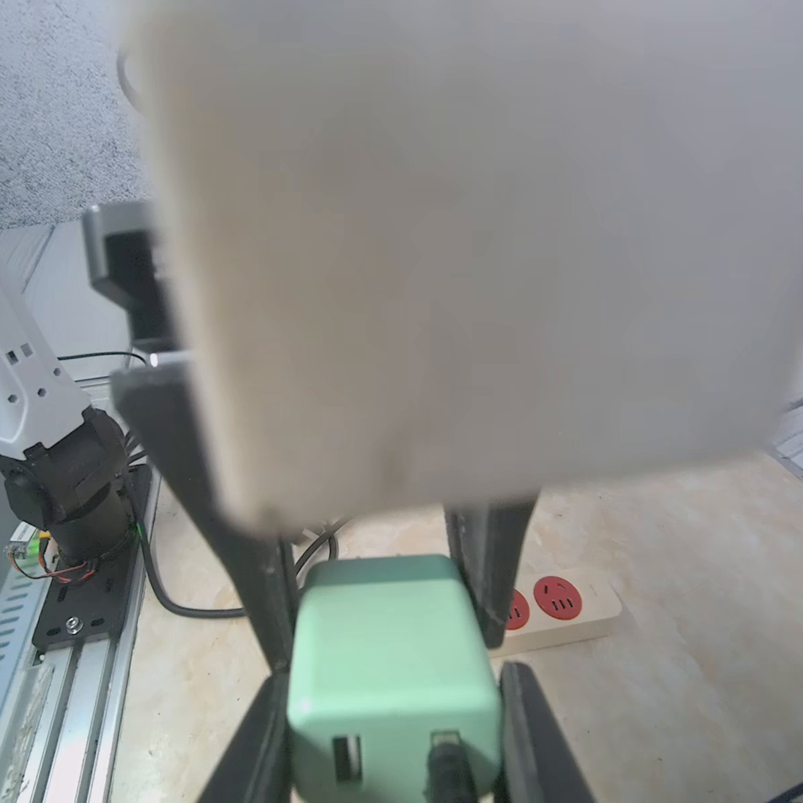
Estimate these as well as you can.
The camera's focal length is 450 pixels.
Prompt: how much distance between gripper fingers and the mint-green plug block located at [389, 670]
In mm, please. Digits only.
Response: 14

